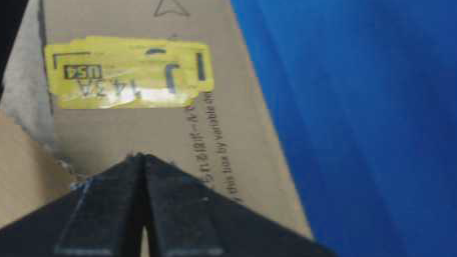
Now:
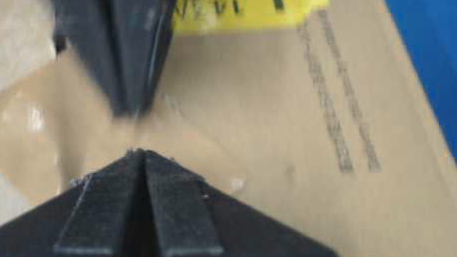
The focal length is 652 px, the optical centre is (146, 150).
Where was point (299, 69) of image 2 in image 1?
[186, 146]
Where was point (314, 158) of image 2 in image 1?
hidden
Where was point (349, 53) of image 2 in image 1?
[231, 131]
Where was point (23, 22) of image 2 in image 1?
out of view
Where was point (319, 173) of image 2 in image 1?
hidden
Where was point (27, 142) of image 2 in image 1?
out of view
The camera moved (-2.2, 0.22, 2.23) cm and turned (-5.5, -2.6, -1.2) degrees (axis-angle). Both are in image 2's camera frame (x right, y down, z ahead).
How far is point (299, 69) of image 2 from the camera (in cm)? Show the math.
In image 1: (186, 146)
Lens distortion: small
Corrected for the turn = (186, 146) rotated by (5.5, 2.6, 1.2) degrees = (217, 84)
Shift in x = 217 - 299 = -82 px
Pixels from centre = 217 - 146 = 71 px
Depth = (focal length * move right - pixels from centre * move ahead) / shift = (652 * (-2.2) - 71 * 2.23) / (-82) = (-1434.4 - 158.33) / (-82) = -1592.73 / (-82) = 19.4 cm
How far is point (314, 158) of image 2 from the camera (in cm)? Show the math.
In image 1: hidden, so can't triangulate
Depth by eye ~ 17.9 cm
